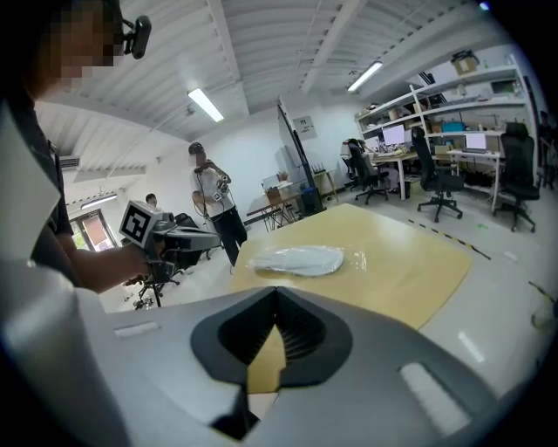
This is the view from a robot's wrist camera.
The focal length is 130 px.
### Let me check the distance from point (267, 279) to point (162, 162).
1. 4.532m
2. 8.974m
1

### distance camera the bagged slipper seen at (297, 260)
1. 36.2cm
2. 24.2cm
1

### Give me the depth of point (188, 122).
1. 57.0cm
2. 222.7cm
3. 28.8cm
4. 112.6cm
2

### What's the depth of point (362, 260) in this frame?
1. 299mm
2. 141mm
1

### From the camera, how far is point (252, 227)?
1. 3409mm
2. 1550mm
1

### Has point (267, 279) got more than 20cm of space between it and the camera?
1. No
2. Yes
2

